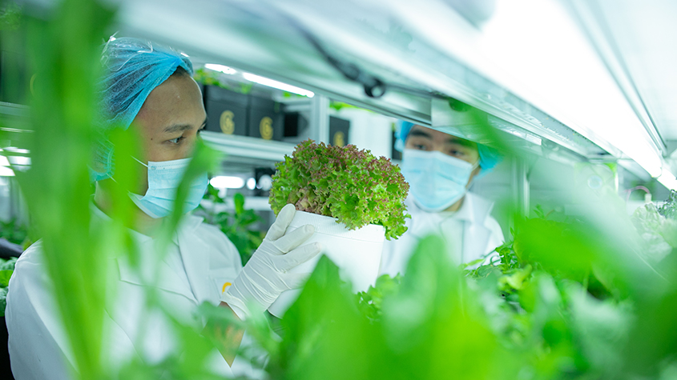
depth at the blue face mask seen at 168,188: 65.5 centimeters
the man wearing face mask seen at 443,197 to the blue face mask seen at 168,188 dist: 53.9 centimeters
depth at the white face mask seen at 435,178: 94.5 centimeters
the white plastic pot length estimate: 14.3 centimeters
